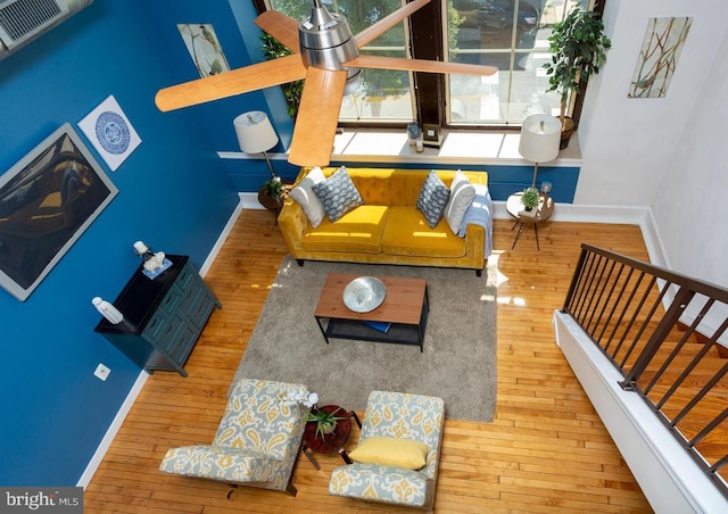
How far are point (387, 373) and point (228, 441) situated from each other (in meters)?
1.35

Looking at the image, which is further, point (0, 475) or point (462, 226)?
point (462, 226)

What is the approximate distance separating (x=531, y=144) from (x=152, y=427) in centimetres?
402

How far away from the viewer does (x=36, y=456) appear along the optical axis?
10.1 feet

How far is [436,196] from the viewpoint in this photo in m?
4.09

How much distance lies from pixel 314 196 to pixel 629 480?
3.41 m

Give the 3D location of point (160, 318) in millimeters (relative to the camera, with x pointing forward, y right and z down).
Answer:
(3674, -1694, 517)

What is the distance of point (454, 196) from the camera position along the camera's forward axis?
4.00m

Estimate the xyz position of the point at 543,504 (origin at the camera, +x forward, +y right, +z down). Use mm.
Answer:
(2939, 1196, 1651)

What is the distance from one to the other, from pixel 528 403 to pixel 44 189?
3864mm

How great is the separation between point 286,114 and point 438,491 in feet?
13.0

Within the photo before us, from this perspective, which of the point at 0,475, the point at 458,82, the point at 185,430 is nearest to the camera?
the point at 0,475

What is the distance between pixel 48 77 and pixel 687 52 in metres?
4.69

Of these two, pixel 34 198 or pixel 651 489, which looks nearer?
pixel 651 489

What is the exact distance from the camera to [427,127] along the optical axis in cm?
447

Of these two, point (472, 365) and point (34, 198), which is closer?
point (34, 198)

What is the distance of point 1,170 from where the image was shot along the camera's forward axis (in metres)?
2.86

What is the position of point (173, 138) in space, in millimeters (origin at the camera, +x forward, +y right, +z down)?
(4363, -1888, -1178)

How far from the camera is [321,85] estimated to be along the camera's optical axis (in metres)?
1.45

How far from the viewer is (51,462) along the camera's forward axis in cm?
320

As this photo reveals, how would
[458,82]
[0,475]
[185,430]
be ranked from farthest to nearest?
[458,82]
[185,430]
[0,475]

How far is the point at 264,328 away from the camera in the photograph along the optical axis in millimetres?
4250

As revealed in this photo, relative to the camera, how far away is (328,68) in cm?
151
